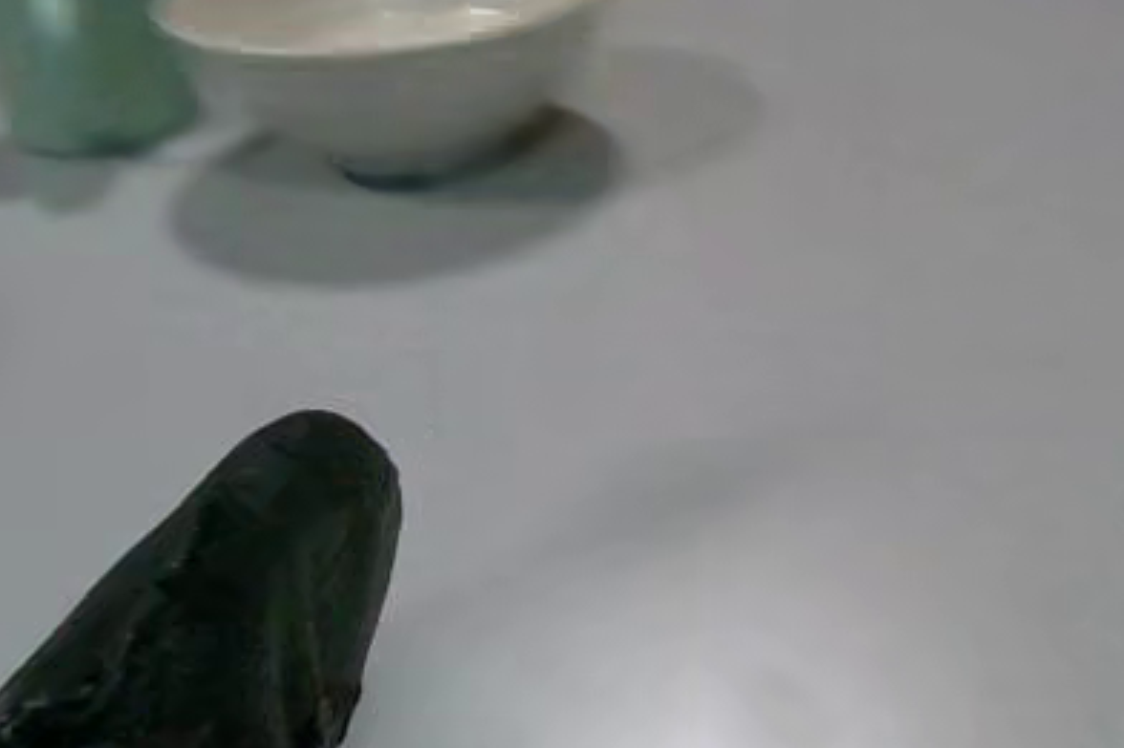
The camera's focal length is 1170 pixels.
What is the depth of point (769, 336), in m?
0.323
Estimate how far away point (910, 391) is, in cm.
29.9
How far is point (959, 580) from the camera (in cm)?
24.5
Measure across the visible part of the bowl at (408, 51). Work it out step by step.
Actual size ~ 12.3 cm
Edge pixels: (190, 51), (586, 51)
Size in the image = 586 - 190 = 396 px
